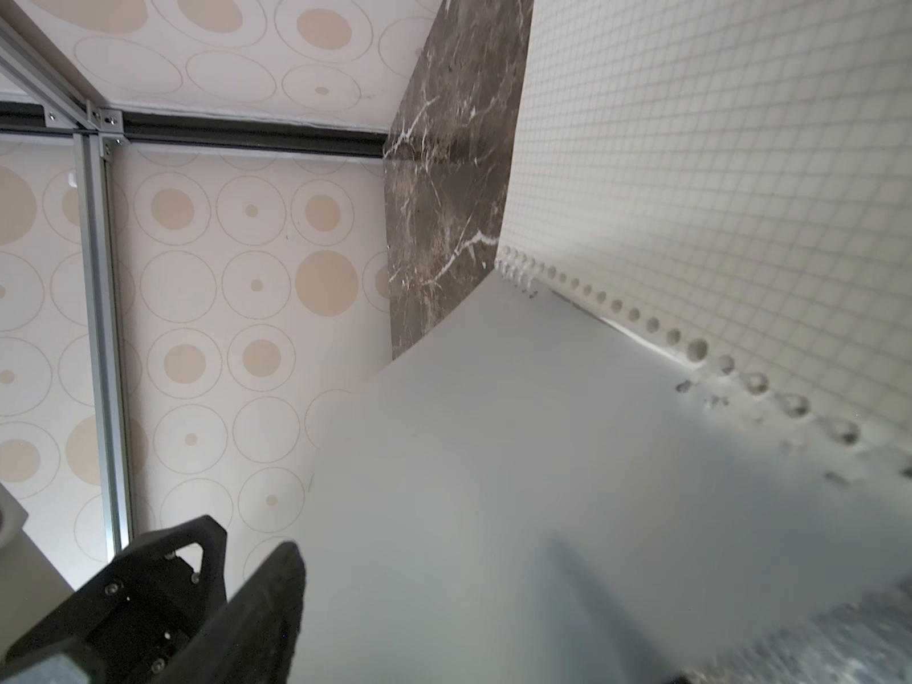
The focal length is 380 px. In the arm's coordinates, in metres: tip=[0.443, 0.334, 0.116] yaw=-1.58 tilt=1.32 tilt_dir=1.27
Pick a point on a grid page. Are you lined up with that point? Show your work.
Grid page: at (741, 191)
Where the gripper would land if lowered vertically: (726, 499)
Gap right in the image ≈ -0.008 m, ignoring height (the point only appears right of the landing spot because of the viewpoint)
Gap up in the image ≈ 0.087 m
Image right, in the arm's axes = (cos(yaw), sin(yaw)) = (cos(-1.58), sin(-1.58)) = (-0.009, -1.000)
Image up, in the arm's axes = (-sin(yaw), cos(yaw)) = (1.000, -0.009)
Move = gap right * image right + gap up * image up = -0.008 * (-0.009, -1.000) + 0.087 * (1.000, -0.009) = (0.087, 0.007) m
New position = tip + move = (0.443, 0.334) + (0.087, 0.007) = (0.530, 0.341) m
Length of the move = sqrt(0.087^2 + 0.007^2) = 0.087 m
Lined up (within 0.02 m)? 0.087 >= 0.02, so no
